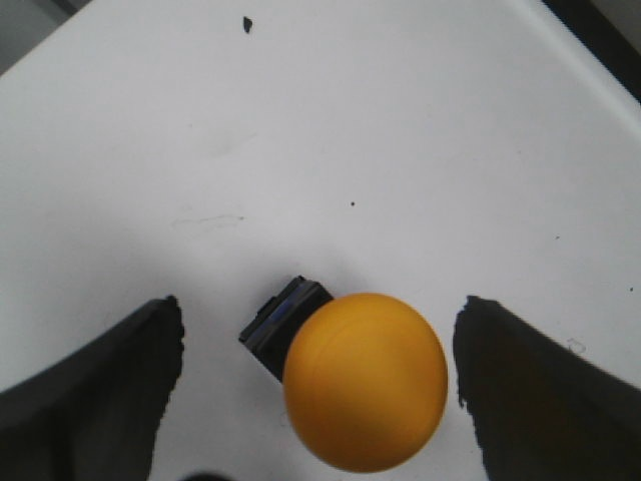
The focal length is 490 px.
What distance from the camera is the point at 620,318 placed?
0.730 feet

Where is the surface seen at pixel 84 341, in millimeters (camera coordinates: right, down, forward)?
(-78, 40, 162)

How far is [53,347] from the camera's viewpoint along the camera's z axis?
159 millimetres

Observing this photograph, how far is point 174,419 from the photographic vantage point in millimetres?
167

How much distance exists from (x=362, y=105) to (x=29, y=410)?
0.531ft

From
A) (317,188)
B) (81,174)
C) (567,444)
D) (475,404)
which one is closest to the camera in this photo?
(567,444)

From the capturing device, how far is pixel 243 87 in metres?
0.19

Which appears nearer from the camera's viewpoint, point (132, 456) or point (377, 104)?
point (132, 456)

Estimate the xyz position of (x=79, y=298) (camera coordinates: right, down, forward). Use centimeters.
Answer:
(-8.0, 2.6, 16.3)

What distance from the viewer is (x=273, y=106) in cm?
19.0

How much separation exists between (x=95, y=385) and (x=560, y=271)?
196 mm

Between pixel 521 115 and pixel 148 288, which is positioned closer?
pixel 148 288

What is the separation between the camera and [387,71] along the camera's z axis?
20.6cm

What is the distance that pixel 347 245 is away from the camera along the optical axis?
19.1 cm

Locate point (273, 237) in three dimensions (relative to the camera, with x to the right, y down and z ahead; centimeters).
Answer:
(-1.8, 0.7, 18.4)

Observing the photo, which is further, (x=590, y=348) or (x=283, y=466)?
(x=590, y=348)

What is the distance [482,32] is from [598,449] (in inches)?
7.67

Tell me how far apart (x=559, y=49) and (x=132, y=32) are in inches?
7.41

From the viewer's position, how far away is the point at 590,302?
0.719 ft

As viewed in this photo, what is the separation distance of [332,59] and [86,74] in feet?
0.30

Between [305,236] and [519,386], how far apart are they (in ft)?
0.35

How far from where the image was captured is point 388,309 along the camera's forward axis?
0.11 m

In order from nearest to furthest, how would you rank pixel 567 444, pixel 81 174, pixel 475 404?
pixel 567 444
pixel 475 404
pixel 81 174
